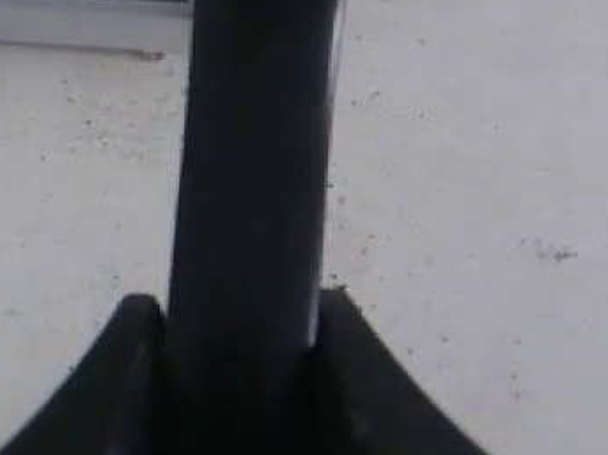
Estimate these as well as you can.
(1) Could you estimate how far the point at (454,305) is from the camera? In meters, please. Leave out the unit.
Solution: 0.180
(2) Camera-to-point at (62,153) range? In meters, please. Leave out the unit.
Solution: 0.179
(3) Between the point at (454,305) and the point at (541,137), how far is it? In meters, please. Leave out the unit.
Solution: 0.038
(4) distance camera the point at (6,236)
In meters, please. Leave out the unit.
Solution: 0.179
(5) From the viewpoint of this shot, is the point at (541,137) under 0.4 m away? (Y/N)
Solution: Y
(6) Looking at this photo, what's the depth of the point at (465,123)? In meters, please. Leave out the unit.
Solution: 0.180
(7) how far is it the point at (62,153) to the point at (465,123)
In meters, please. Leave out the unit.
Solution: 0.083
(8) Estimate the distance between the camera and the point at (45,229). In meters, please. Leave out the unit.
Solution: 0.179
